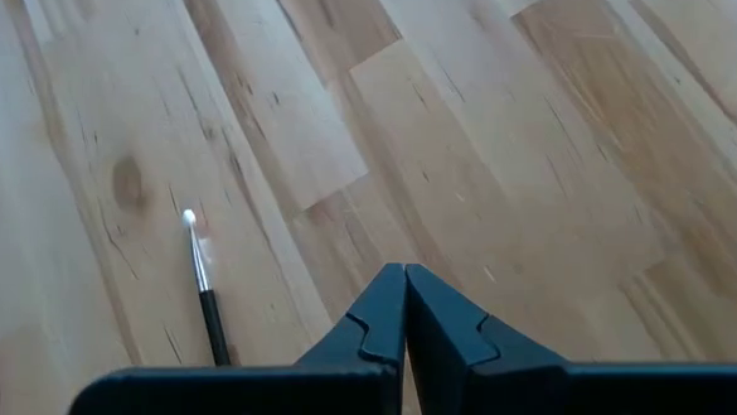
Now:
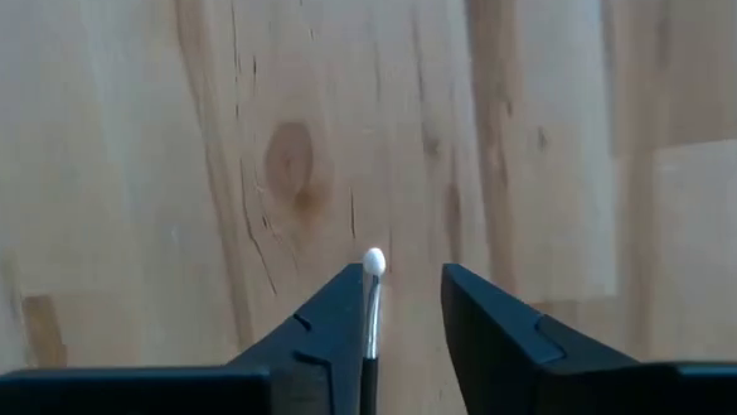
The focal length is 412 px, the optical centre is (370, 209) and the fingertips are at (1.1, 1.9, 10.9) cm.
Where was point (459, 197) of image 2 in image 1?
[236, 155]
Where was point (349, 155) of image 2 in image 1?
[161, 161]
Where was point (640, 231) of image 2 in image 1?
[364, 122]
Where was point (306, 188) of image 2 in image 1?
[141, 193]
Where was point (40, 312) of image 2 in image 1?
out of view
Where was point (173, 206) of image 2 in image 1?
[59, 244]
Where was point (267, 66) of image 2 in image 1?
[102, 133]
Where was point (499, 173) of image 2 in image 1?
[256, 130]
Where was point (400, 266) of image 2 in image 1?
[211, 216]
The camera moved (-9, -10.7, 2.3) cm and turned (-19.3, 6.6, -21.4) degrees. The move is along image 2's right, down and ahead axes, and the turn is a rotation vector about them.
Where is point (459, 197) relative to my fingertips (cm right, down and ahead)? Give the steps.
Same point in image 1: (236, 155)
Lens distortion: small
Without the rotation = (236, 155) rotated by (19.3, -6.6, 21.4) degrees = (223, -69)
Disparity in y = -69 − 197 = -266 px
Pixels from centre = -69 − 209 = -278 px
Depth = (focal length × move down − pixels from centre × move ahead) ÷ disparity = (412 × (-10.7) − (-278) × 2.3) ÷ (-266) = (-4408.4 − (-639.4)) ÷ (-266) = -3769 ÷ (-266) = 14.2 cm
Right of the camera = (x − centre x) × depth ÷ focal length = (459 − 370) × 14.2 ÷ 412 = 3.1 cm
Down from the camera = (y − centre y) × depth ÷ focal length = (197 − 209) × 14.2 ÷ 412 = -0.4 cm
Offset = (right, down, depth) − fingertips = (3.1, -0.4, 14.2) − (1.1, 1.9, 10.9) = (2.0, -2.3, 3.3) cm
Between the fingers? no
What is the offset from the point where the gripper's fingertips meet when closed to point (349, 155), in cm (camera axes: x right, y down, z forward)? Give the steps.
Same point in image 1: (161, 161)
Lens distortion: small
Without the rotation = (161, 161) rotated by (19.3, -6.6, 21.4) degrees = (131, -102)
Disparity in y = -102 − 155 = -257 px
Pixels from centre = -102 − 209 = -311 px
Depth = (focal length × move down − pixels from centre × move ahead) ÷ disparity = (412 × (-10.7) − (-311) × 2.3) ÷ (-257) = (-4408.4 − (-715.3)) ÷ (-257) = -3693.1 ÷ (-257) = 14.4 cm
Right of the camera = (x − centre x) × depth ÷ focal length = (349 − 370) × 14.4 ÷ 412 = -0.7 cm
Down from the camera = (y − centre y) × depth ÷ focal length = (155 − 209) × 14.4 ÷ 412 = -1.9 cm
Offset = (right, down, depth) − fingertips = (-0.7, -1.9, 14.4) − (1.1, 1.9, 10.9) = (-1.8, -3.8, 3.5) cm
Between the fingers? no
